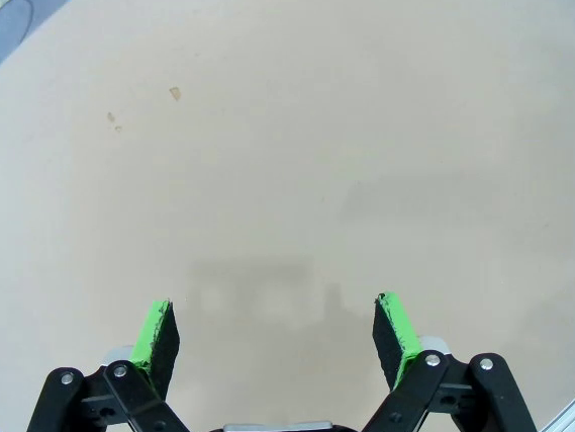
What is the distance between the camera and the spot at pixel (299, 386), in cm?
roughly 24.6 cm
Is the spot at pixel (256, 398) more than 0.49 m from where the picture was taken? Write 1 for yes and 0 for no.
0
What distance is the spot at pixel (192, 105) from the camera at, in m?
roughly 0.269 m
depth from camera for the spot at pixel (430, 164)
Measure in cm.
roughly 25.0 cm
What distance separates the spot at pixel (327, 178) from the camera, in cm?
roughly 25.6 cm
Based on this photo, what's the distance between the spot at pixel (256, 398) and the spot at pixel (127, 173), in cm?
roughly 19.8 cm
